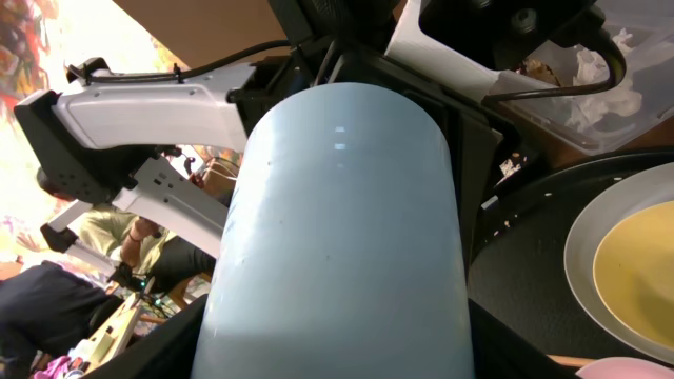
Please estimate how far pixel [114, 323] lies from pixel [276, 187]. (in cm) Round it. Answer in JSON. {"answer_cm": 199}
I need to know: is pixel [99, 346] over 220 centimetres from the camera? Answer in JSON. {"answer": false}
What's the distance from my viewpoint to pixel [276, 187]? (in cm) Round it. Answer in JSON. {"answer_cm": 8}
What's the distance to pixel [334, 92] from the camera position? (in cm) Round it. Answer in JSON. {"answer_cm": 10}
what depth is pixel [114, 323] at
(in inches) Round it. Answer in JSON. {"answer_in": 64}
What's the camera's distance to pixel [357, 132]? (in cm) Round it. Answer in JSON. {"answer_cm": 9}
